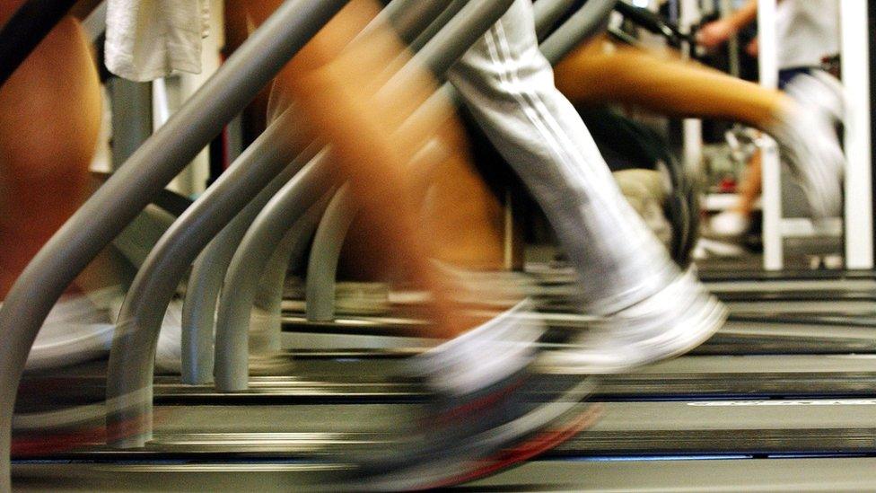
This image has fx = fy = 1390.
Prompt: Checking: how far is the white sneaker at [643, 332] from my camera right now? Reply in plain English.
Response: Approximately 1.96 m.

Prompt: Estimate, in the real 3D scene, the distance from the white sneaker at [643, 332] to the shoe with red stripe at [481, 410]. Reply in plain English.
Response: About 0.52 m apart.

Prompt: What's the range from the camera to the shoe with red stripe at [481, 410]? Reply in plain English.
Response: The depth is 1.51 m.

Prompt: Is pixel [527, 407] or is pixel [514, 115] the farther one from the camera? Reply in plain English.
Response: Pixel [514, 115], it's more distant.

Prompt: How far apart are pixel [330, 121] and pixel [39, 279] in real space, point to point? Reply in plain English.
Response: They're about 0.35 m apart.

